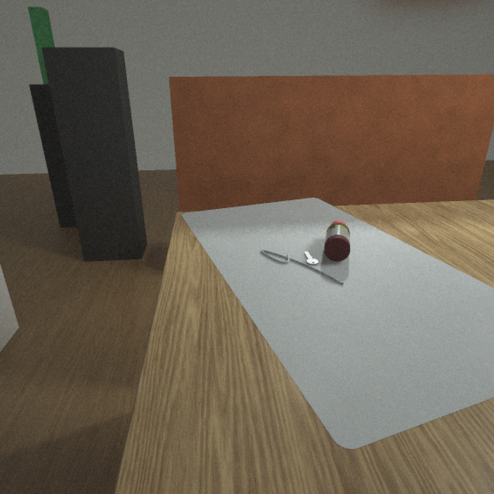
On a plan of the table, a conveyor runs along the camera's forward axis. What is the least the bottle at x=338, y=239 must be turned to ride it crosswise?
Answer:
76 deg
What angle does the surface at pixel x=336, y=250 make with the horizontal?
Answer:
90 deg
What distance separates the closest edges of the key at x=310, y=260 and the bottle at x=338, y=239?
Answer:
16 millimetres
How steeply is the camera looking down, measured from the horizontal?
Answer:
23 deg
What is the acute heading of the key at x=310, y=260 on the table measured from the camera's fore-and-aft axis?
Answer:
15 deg
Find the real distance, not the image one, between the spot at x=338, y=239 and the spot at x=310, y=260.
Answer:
58 millimetres
